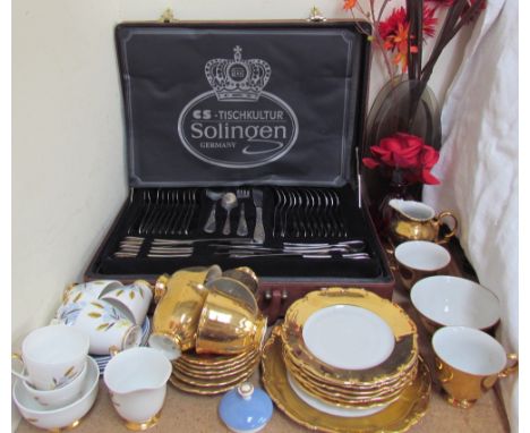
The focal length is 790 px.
larger in reality the case lid at [242, 101] or the white plate with gold band at [349, 337]:
case lid
true length of the gold plate at [358, 300] (centimetres):
18
the gold teacup at [179, 308] size along longest axis (centimetres):
11
the dark glass vase at [400, 118] width, estimated (centimetres):
13
depth reading for the white plate with gold band at [349, 337] (centimetres):
104
